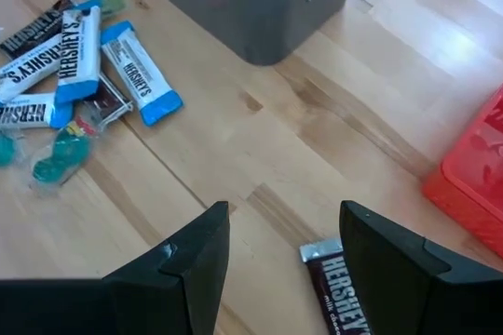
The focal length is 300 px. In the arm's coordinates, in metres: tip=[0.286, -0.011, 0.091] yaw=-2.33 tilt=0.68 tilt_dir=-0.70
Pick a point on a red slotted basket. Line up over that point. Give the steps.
Red slotted basket: pixel (494, 185)
Spot straight below the gripper: (286, 239)
Error right in the picture ≈ 0.152 m
Error up in the picture ≈ 0.038 m
Picture right, in the arm's axes = (cos(yaw), sin(yaw)) = (cos(-2.33), sin(-2.33)) = (-0.688, -0.725)
Picture up, in the arm's axes = (-sin(yaw), cos(yaw)) = (0.725, -0.688)
Move = error right × picture right + error up × picture up = 0.152 × (-0.688, -0.725) + 0.038 × (0.725, -0.688) = (-0.077, -0.136) m
Goal = tip + move = (0.286, -0.011) + (-0.077, -0.136) = (0.209, -0.147) m
Length of the move = √((-0.077)² + (-0.136)²) = 0.156 m
Lined up to begin with (within 0.02 m)? 0.156 ≥ 0.02, so no
